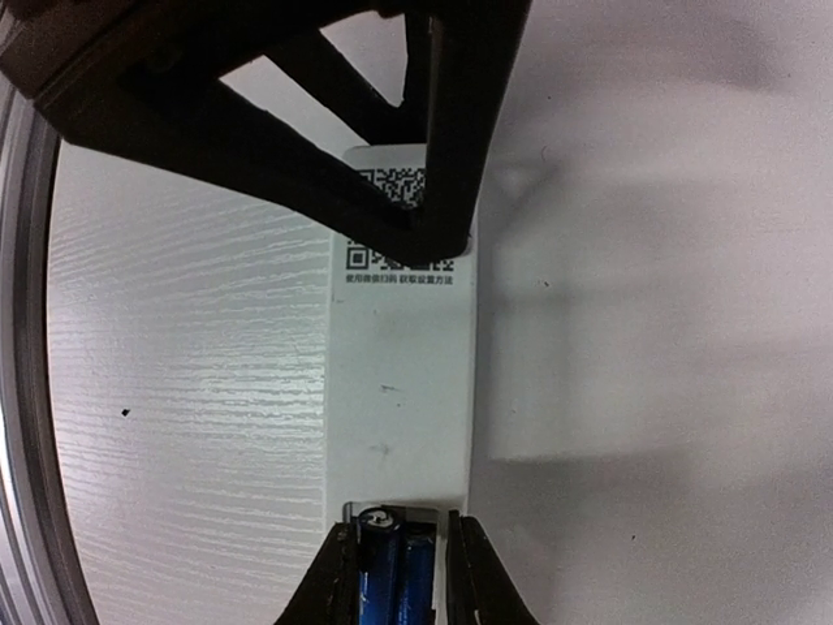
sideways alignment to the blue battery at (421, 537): Right: 4 millimeters
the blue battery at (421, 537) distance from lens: 96 millimeters
